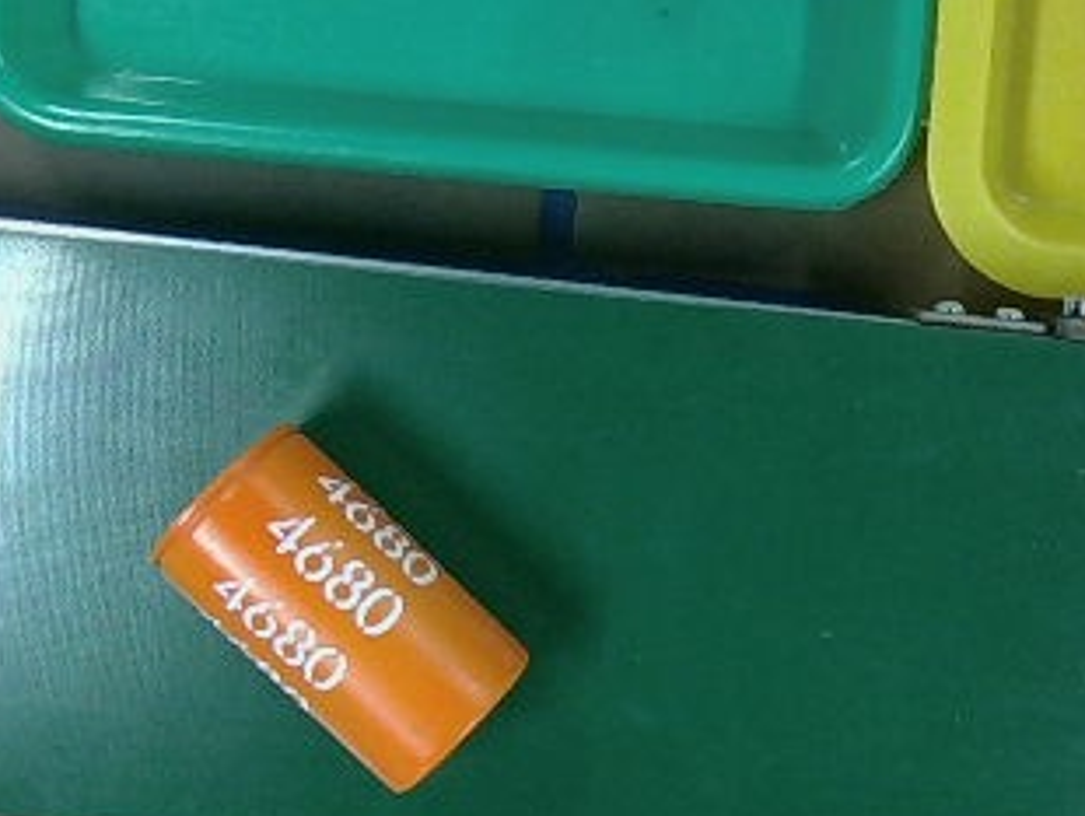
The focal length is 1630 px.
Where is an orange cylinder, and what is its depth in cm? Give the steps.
Position in the image: (288, 555)
Edges: (214, 482), (466, 735)
Span in the image = sqrt((466 - 214)^2 + (735 - 482)^2) = 357 px
Real span ≈ 8.4 cm
Depth = focal length * real span / span in the image = 1630 * 8.4 / 357 = 38.4 cm
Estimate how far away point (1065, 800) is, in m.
0.416
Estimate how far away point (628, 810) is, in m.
0.416
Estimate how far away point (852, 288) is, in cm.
45.8
